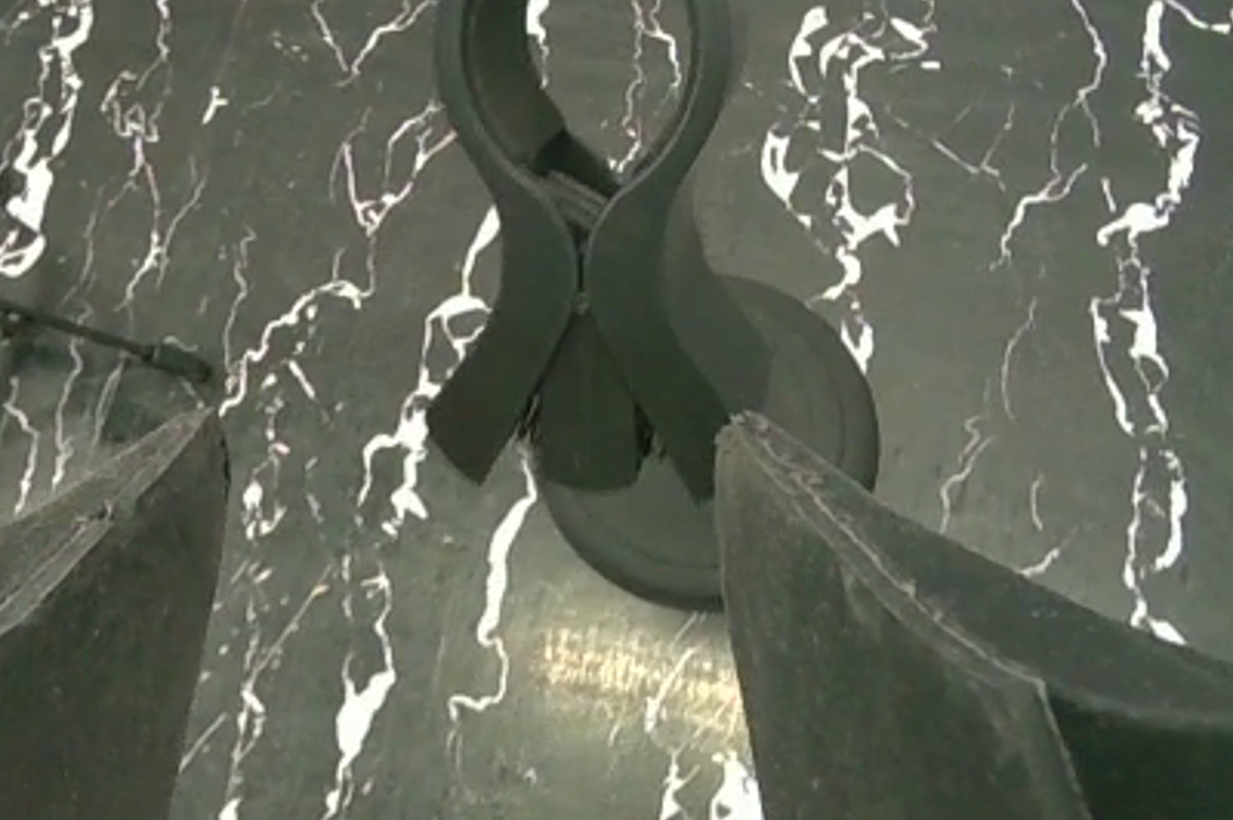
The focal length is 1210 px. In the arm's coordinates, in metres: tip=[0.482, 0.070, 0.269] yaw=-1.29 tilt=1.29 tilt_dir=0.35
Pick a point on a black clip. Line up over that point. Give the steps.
Black clip: pixel (605, 356)
Going straight down, the gripper lands at: (665, 668)
Error right in the picture ≈ 0.013 m (measured parallel to the ground, though from here the point appears left of the landing spot)
Error up in the picture ≈ 0.023 m
Picture right, in the arm's axes = (cos(yaw), sin(yaw)) = (cos(-1.29), sin(-1.29)) = (0.277, -0.961)
Picture up, in the arm's axes = (-sin(yaw), cos(yaw)) = (0.961, 0.277)
Move = error right * picture right + error up * picture up = 0.013 * (0.277, -0.961) + 0.023 * (0.961, 0.277) = (0.026, -0.006) m
New position = tip + move = (0.482, 0.070) + (0.026, -0.006) = (0.508, 0.064) m
Length of the move = sqrt(0.026^2 + (-0.006)^2) = 0.027 m
Lined up already (within 0.02 m)? 0.027 >= 0.02, so no
